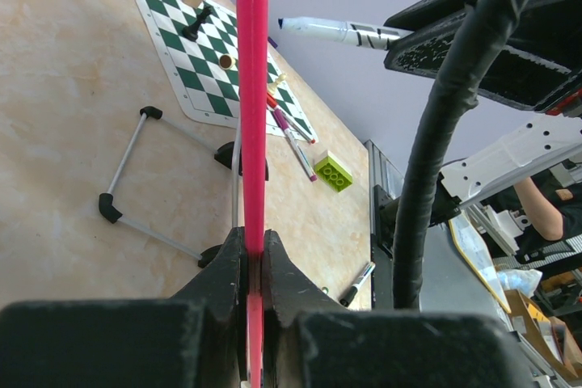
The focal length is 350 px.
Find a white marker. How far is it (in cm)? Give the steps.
Position in the image: (358, 34)
Opposite edges: (278, 21), (395, 40)
Span in pixels = √((395 - 278)² + (40 - 21)²) = 119 px
Real span ≈ 5.6 cm
Depth = focal length × real span / span in pixels = 350 × 5.6 / 119 = 16.5 cm
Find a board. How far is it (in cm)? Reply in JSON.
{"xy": [204, 84], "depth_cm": 49.7}
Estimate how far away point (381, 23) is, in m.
0.774
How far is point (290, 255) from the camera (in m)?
0.423
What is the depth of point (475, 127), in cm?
84.7
